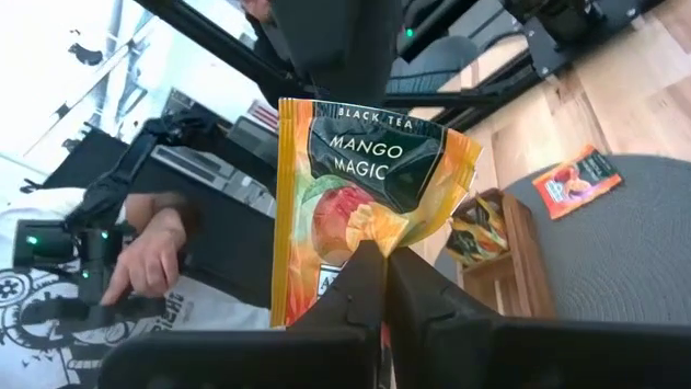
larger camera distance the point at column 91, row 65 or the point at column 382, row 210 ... the point at column 91, row 65
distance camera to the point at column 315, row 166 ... 4.7 in
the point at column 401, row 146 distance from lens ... 4.4 in
